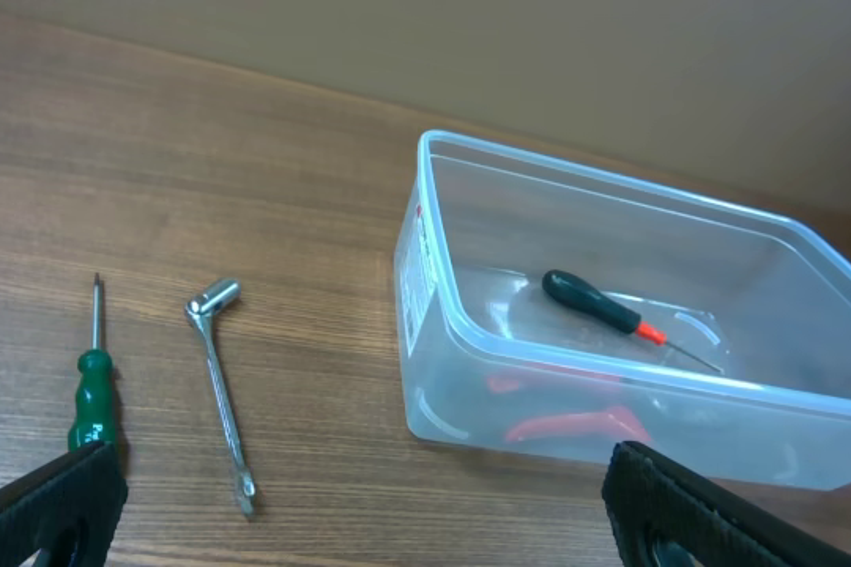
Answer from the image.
(1) Tell me if the screwdriver near [576, 293] is further right than the fingers. (Y/N)
Solution: Y.
(2) How far is the fingertip position from the metal wrench? (Unit: millimeters) No need to be exact.
Solution: 222 millimetres.
(3) what depth is the screwdriver near [576, 293] at
(Unit: millimeters) No need to be exact.
Solution: 385 millimetres.
